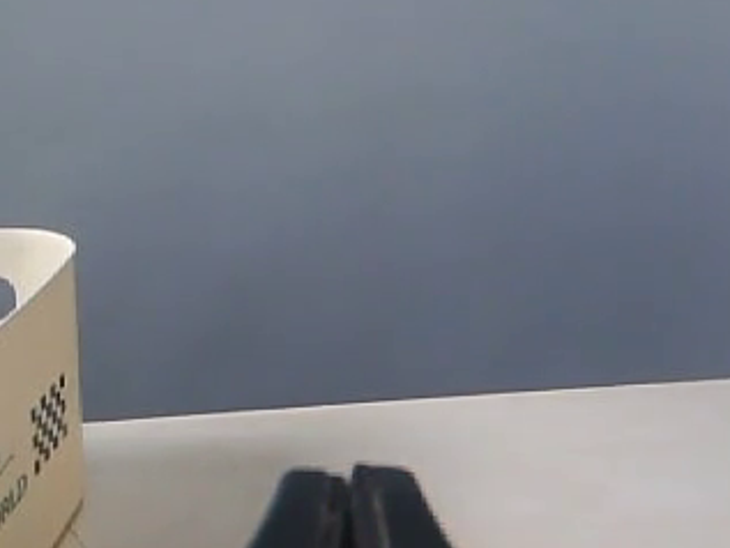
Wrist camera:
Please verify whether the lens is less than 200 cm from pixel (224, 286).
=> yes
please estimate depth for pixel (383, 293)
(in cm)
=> 103 cm
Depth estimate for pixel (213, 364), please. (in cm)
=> 104 cm
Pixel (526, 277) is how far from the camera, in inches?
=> 41 in
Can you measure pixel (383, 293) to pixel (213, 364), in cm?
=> 17 cm
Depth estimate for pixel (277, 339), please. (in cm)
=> 103 cm
